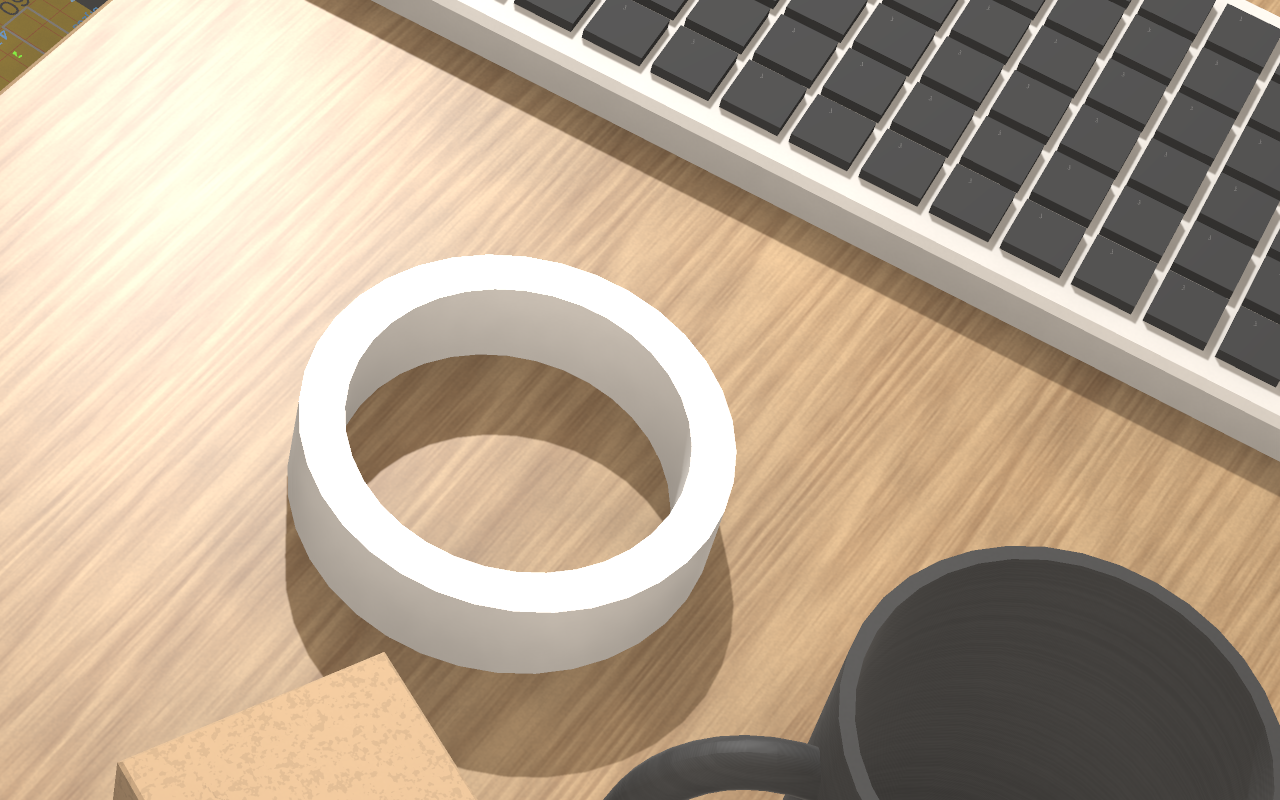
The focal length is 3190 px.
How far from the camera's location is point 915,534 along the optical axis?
723mm

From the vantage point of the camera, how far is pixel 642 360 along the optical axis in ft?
2.341

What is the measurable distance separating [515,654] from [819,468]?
95mm

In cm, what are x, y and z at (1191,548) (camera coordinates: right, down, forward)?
(12.7, 3.4, 73.6)

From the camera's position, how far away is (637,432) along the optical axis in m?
0.726

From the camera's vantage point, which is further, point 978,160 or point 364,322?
point 978,160

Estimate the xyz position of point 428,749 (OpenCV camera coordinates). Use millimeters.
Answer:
(-42, 69, 634)

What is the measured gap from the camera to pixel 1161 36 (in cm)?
81.2

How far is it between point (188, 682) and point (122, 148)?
147mm

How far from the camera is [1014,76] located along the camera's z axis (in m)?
0.794

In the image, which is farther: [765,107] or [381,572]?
[765,107]

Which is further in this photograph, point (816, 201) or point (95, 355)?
point (816, 201)

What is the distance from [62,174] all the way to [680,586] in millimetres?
178

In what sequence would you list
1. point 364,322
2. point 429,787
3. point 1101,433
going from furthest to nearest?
point 1101,433 > point 364,322 > point 429,787

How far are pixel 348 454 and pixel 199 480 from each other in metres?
0.039

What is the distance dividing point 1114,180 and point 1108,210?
0.010 meters

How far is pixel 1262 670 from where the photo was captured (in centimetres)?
71.9

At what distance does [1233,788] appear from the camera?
59.7 centimetres

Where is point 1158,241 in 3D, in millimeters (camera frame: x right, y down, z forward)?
(125, -38, 769)

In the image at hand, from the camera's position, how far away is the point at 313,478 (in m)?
0.672

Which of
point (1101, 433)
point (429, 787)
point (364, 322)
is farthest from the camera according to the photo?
point (1101, 433)

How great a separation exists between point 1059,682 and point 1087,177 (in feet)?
0.616

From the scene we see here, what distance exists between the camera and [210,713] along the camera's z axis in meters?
0.661
